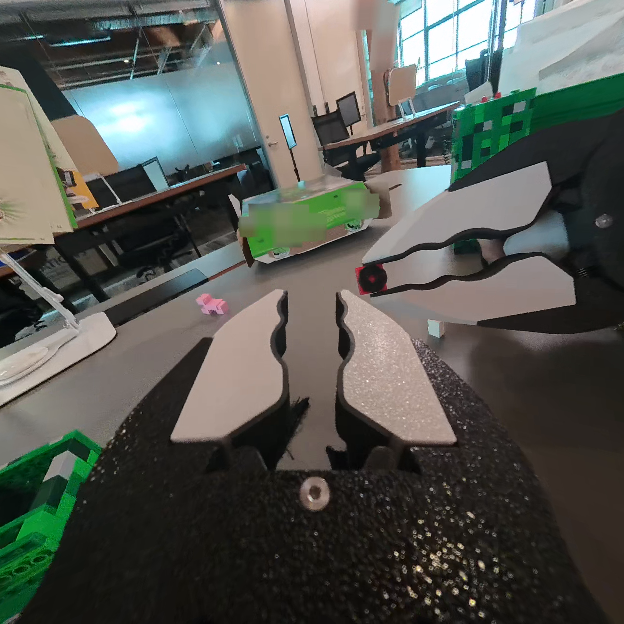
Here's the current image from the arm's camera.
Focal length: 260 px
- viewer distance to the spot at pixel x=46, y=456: 0.167 metres
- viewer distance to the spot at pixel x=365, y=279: 0.149 metres
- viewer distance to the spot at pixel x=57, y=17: 2.421 metres
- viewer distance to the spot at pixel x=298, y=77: 3.784 metres
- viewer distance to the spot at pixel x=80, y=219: 1.276 metres
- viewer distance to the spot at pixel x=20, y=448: 0.246 metres
